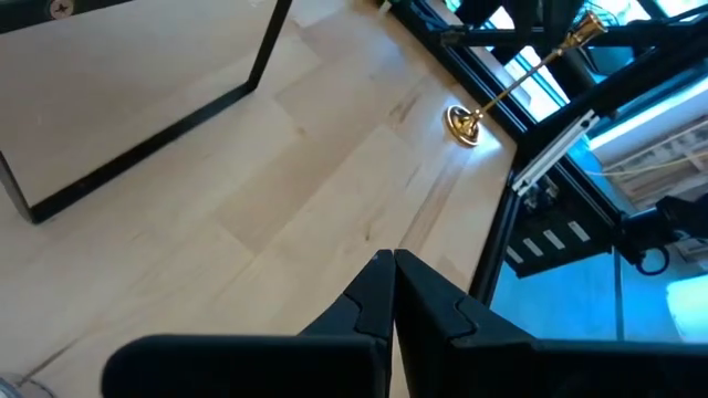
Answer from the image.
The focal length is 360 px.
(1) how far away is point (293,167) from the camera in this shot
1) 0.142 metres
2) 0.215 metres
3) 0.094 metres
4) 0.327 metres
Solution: 4) 0.327 metres
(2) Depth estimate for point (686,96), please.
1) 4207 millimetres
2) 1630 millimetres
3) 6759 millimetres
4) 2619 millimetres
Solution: 4) 2619 millimetres
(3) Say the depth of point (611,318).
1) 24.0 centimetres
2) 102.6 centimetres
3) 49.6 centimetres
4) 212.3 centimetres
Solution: 4) 212.3 centimetres
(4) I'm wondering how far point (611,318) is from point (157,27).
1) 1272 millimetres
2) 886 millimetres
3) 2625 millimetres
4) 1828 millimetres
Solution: 3) 2625 millimetres
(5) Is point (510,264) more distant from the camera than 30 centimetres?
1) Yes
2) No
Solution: 1) Yes
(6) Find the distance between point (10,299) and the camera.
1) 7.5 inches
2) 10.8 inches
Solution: 1) 7.5 inches
